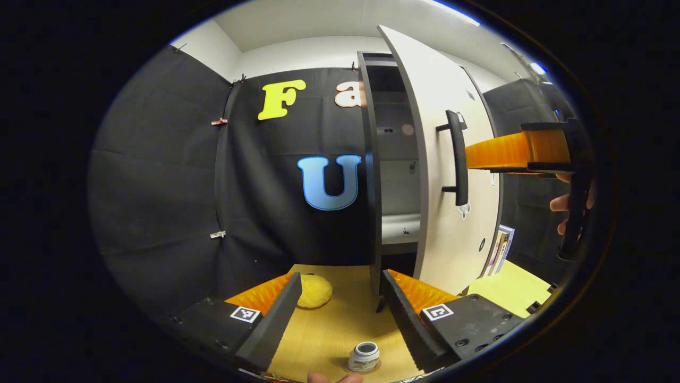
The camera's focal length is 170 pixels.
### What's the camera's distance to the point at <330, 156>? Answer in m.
0.833 metres

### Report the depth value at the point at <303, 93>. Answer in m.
0.818 metres

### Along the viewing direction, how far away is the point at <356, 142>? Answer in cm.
82.5 centimetres

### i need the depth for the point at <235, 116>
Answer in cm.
79.4 centimetres

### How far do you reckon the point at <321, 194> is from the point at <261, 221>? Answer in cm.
38.1 centimetres

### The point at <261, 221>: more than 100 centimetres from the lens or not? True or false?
False

